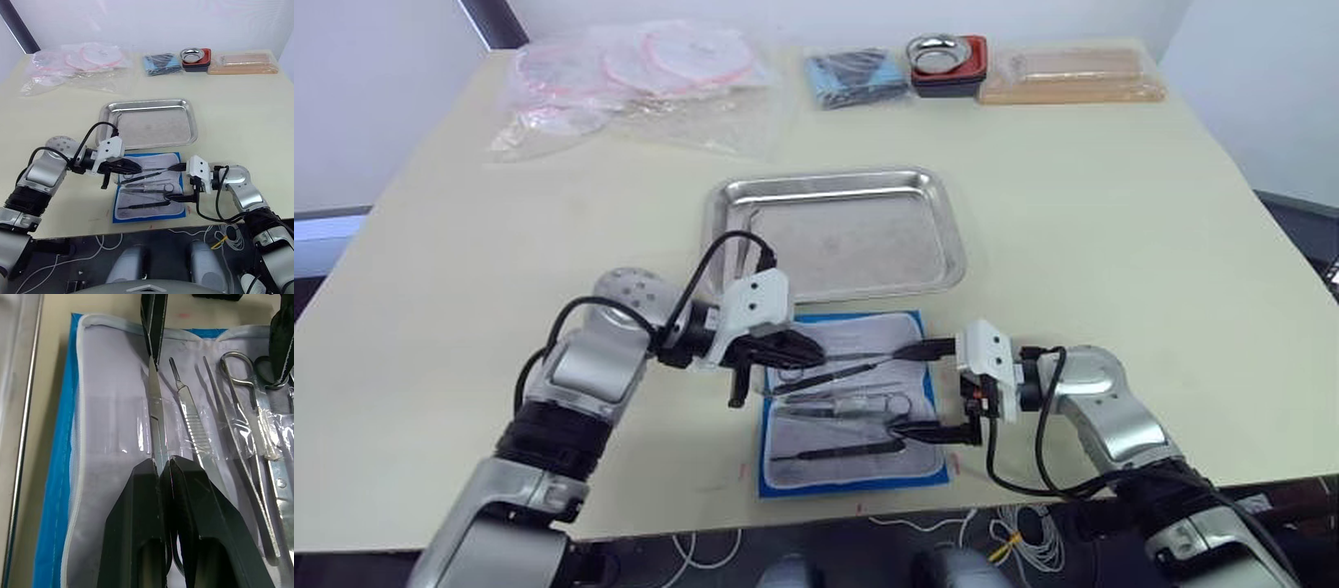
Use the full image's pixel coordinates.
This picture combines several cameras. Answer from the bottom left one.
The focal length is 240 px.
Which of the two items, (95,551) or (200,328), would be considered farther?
(200,328)

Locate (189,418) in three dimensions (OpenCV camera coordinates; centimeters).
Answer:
(2.3, -1.2, 13.1)

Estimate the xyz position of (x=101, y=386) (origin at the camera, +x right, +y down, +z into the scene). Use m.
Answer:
(-0.026, -0.031, 0.137)

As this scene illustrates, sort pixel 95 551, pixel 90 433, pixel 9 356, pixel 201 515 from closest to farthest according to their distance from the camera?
1. pixel 201 515
2. pixel 95 551
3. pixel 90 433
4. pixel 9 356

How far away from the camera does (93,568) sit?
9.9 cm

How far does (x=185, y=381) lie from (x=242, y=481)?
6.5cm

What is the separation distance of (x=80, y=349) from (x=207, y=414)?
0.270 ft

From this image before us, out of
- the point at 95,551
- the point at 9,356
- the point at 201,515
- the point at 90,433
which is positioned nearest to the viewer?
the point at 201,515

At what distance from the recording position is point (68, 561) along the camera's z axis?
9.9cm

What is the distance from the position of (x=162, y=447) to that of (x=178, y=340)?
3.09 inches

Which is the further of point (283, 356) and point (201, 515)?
point (283, 356)

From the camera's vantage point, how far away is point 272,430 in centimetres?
13.5

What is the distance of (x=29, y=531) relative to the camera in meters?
0.113

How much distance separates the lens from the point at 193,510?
0.211 ft

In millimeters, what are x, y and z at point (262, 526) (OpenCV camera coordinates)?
(54, 41, 114)

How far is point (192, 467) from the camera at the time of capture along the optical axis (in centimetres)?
8.1

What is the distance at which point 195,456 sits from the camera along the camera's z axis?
12.2 centimetres

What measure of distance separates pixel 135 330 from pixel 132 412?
2.29 inches

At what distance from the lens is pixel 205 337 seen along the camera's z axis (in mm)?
161

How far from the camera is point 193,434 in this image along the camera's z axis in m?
0.127

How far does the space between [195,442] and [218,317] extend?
0.337ft

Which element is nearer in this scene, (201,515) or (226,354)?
(201,515)

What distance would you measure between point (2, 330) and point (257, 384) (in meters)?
0.167
